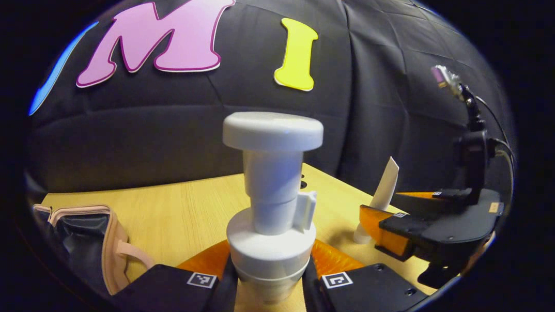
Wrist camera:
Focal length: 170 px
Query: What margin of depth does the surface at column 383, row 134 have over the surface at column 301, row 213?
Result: The surface at column 383, row 134 is 0.542 m farther back.
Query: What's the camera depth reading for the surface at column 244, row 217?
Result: It's about 0.089 m away.
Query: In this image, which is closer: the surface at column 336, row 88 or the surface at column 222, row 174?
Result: The surface at column 222, row 174, I think.
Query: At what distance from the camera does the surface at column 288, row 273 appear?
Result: Its depth is about 0.070 m.
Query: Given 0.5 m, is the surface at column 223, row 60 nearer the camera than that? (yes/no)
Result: Yes.
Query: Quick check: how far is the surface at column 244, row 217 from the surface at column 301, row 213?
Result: Approximately 0.035 m.
